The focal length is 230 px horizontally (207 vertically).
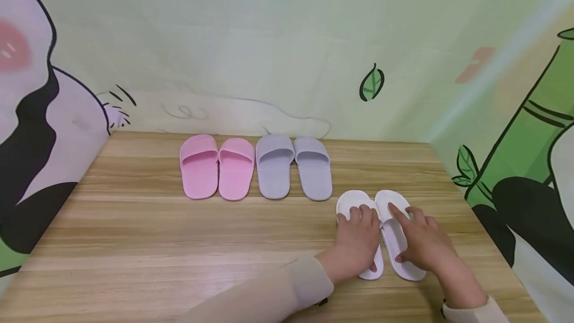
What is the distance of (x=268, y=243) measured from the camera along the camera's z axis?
50.7 centimetres

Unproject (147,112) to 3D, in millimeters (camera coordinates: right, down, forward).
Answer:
(-382, -146, 622)

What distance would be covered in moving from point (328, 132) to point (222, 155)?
1.089 feet

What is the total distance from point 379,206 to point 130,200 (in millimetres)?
587

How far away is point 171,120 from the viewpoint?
2.131 feet

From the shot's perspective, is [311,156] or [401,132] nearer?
[311,156]

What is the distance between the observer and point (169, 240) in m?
0.49

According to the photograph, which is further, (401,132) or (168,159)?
(401,132)

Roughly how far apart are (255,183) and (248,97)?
0.25m

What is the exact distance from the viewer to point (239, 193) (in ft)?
1.89

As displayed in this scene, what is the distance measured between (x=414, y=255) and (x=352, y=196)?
205 millimetres

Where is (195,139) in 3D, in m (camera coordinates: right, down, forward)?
(-0.272, -0.068, 0.664)

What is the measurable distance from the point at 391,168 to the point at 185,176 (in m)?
0.58

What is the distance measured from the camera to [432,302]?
45.1 cm

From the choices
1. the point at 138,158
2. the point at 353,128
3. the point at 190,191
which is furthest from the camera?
the point at 353,128

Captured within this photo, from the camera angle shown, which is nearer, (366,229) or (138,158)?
(366,229)

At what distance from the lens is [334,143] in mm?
744

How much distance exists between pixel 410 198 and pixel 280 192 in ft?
1.16

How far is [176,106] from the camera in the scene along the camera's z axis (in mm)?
606

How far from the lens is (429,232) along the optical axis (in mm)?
442

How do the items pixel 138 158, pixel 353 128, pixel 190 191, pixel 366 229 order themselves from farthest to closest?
pixel 353 128
pixel 138 158
pixel 190 191
pixel 366 229

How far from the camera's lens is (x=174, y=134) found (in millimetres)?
705

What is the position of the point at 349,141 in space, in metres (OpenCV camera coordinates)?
(0.193, -0.071, 0.762)
